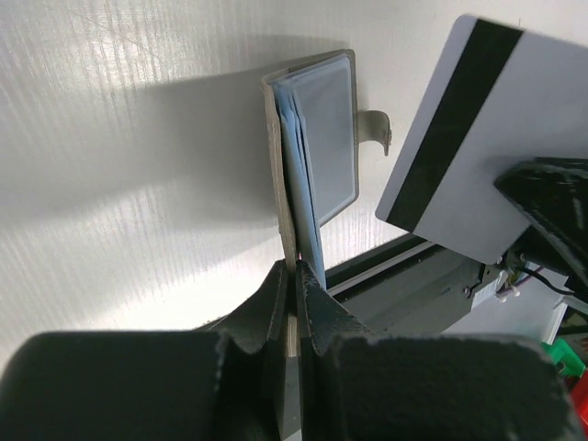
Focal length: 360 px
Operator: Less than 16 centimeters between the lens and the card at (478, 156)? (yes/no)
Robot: Yes
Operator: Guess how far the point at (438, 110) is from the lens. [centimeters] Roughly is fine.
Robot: Somewhere near 12 centimeters.
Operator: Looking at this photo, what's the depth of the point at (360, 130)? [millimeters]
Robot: Its depth is about 254 millimeters.
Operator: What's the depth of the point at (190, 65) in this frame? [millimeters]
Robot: The point at (190, 65) sits about 176 millimeters away.
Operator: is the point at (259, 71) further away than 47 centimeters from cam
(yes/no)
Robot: No
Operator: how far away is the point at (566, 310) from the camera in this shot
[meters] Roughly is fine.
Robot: The camera is 0.98 meters from the point at (566, 310).
